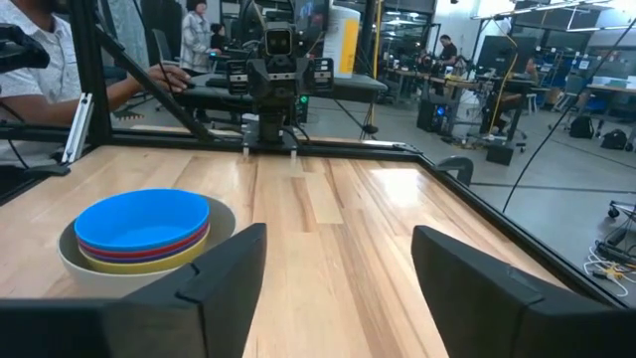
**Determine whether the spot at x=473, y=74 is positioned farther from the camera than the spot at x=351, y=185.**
yes

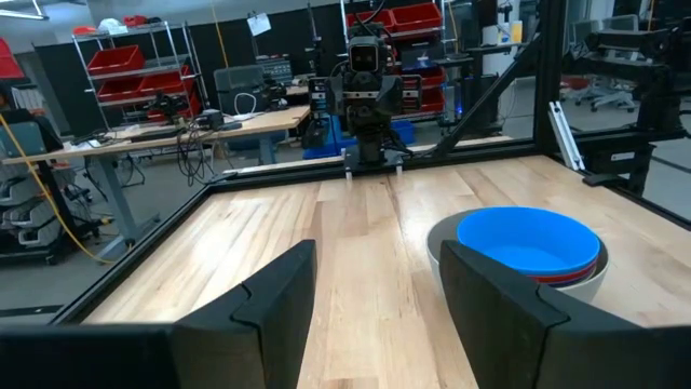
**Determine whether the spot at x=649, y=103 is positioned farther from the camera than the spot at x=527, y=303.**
yes

